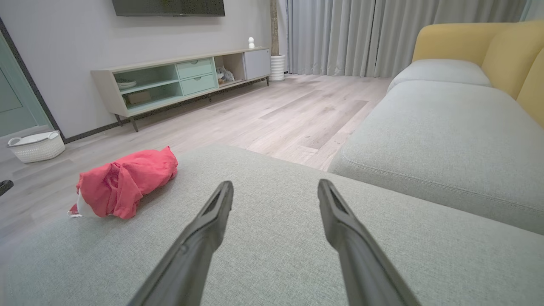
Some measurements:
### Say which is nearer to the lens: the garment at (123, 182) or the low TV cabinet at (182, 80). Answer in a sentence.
The garment is nearer.

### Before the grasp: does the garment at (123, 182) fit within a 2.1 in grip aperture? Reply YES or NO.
NO

